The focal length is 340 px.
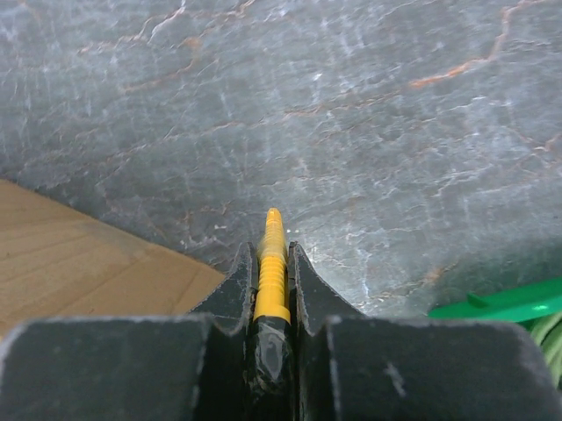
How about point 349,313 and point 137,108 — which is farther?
point 137,108

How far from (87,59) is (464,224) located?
1.140ft

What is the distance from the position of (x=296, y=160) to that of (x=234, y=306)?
21.7cm

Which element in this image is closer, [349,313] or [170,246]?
[349,313]

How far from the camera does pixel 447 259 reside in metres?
0.303

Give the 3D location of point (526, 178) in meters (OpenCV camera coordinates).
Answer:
(0.220, -0.029, 0.302)

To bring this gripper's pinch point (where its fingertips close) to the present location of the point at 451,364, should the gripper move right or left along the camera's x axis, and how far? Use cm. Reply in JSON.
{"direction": "right", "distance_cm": 1.8}

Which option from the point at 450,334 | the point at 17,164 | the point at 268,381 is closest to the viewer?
the point at 450,334

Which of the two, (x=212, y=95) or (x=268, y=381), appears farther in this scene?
(x=212, y=95)

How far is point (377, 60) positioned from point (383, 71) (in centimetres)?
1.1

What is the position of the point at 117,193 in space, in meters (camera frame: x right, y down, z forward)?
(-0.134, -0.015, 0.283)

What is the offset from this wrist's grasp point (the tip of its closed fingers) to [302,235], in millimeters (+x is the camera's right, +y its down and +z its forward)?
(22, 3, 145)

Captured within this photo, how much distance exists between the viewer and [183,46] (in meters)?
0.279

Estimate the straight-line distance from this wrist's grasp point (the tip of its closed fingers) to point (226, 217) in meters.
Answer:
0.147

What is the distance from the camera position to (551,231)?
1.007 feet

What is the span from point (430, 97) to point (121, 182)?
0.271 m

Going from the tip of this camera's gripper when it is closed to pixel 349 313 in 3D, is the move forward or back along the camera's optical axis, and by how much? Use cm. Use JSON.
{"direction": "back", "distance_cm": 7.0}

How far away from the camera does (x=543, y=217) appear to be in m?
0.306

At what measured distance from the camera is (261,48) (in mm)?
282

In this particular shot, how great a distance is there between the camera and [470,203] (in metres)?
0.301

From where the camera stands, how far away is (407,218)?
29.8 cm

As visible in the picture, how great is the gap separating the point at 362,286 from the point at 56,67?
31.2 cm

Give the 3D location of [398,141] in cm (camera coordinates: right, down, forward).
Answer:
(10.2, -6.0, 29.4)

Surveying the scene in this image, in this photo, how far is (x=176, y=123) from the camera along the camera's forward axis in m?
0.282

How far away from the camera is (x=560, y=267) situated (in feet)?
1.015

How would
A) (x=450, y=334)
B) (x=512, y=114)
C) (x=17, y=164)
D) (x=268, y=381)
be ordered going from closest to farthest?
1. (x=450, y=334)
2. (x=268, y=381)
3. (x=17, y=164)
4. (x=512, y=114)

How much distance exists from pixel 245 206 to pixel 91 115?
14.6cm
